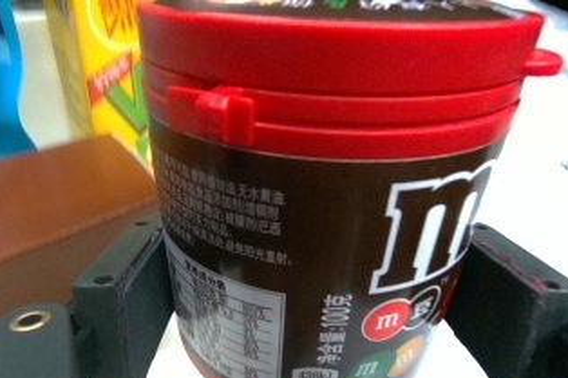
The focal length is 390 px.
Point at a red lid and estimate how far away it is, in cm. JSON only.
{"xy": [337, 47], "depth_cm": 4.2}
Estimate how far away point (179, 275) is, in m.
0.074
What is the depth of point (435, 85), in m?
0.045
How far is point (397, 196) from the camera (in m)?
0.052
